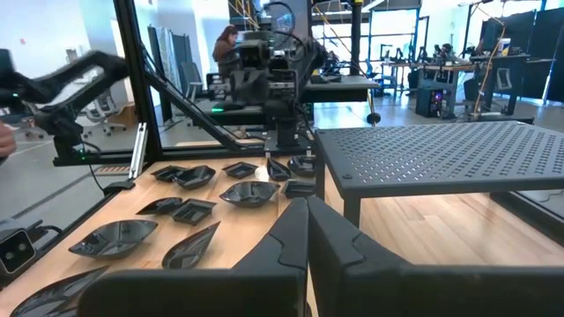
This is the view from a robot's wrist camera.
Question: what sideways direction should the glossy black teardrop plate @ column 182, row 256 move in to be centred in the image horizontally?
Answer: right

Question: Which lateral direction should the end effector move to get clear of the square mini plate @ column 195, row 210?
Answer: right

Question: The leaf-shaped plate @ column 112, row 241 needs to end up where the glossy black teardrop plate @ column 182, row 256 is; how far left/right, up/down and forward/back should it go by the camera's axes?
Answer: 10.8 centimetres right, then 1.1 centimetres down, then 2.7 centimetres back

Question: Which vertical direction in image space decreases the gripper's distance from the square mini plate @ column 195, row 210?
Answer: down

